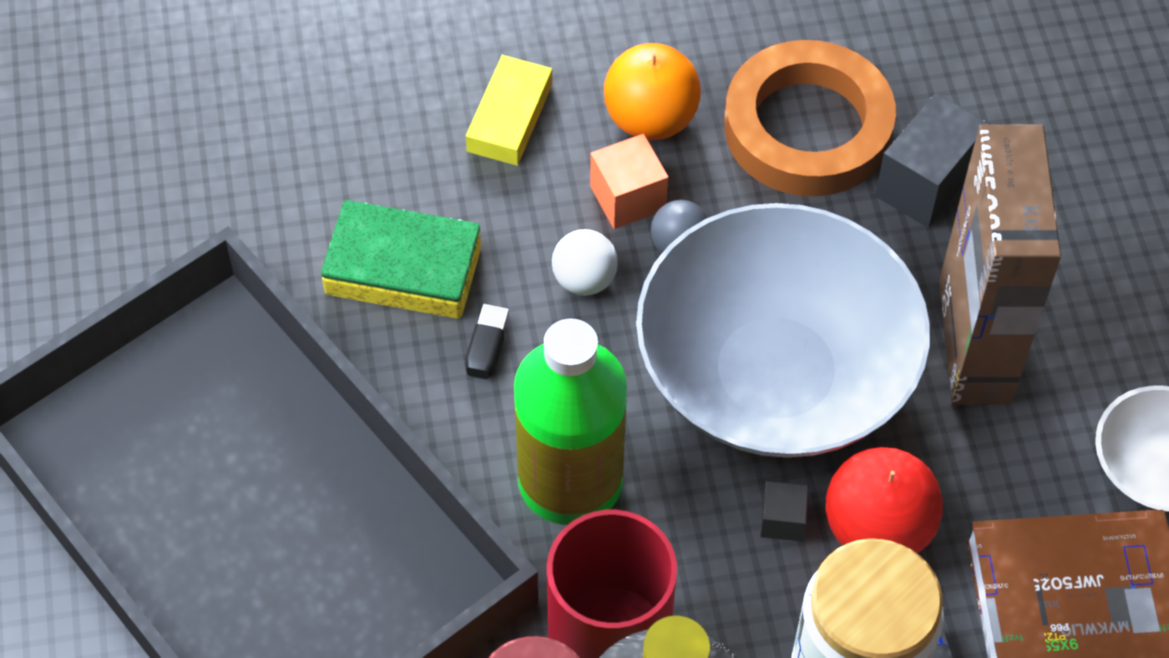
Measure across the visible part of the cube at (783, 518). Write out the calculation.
Real size ≈ 3.4 cm
Opposite edges: (781, 538), (787, 483)
Size in pixels = sqrt((787 - 781)^2 + (538 - 483)^2) = 55 px
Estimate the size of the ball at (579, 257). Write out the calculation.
Real size ≈ 4.2 cm
Opposite edges: (561, 239), (607, 285)
Size in pixels = sqrt((607 - 561)^2 + (285 - 239)^2) = 65 px
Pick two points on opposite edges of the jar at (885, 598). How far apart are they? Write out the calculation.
Real size ≈ 7.4 cm
Opposite edges: (804, 598), (942, 598)
Size in pixels = 942 - 804 = 138 px
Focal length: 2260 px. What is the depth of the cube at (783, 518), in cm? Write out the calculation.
Distance from the camera = focal length * real size / size in pixels = 2260 * 3.4 / 55 = 139.7 cm
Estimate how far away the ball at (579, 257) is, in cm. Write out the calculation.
Distance from the camera = focal length * real size / size in pixels = 2260 * 4.2 / 65 = 146.0 cm
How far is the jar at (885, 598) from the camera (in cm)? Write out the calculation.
Distance from the camera = focal length * real size / size in pixels = 2260 * 7.4 / 138 = 121.2 cm
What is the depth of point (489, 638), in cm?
136.2
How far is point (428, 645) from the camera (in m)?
1.313
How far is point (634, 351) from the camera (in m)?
1.469
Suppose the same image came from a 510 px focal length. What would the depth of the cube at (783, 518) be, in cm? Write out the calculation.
Distance from the camera = focal length * real size / size in pixels = 510 * 3.4 / 55 = 31.5 cm
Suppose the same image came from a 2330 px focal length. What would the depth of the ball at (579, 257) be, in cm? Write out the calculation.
Distance from the camera = focal length * real size / size in pixels = 2330 * 4.2 / 65 = 150.6 cm
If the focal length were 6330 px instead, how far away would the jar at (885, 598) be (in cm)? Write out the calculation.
Distance from the camera = focal length * real size / size in pixels = 6330 * 7.4 / 138 = 339.4 cm
